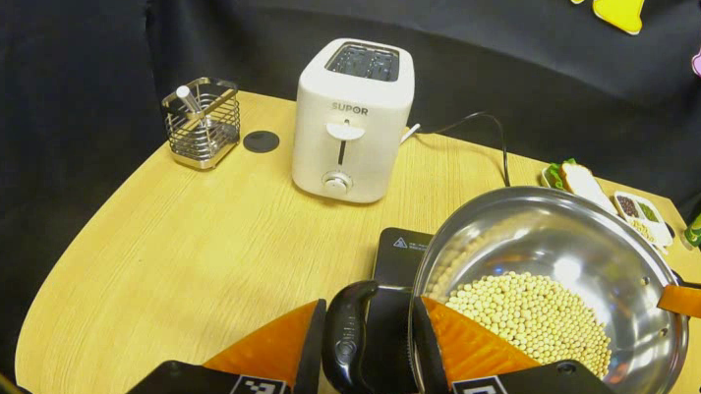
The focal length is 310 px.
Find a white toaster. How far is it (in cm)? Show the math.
Pixel: (354, 101)
Endpoints: (296, 109), (404, 130)
Size in the image = sqrt((404 - 296)^2 + (130 - 109)^2) = 110 px
Actual size: about 10.8 cm
Distance from the camera = focal length * actual size / size in the image = 310 * 10.8 / 110 = 30.4 cm
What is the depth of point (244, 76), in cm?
54.8
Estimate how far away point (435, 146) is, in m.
0.513
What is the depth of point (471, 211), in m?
0.213
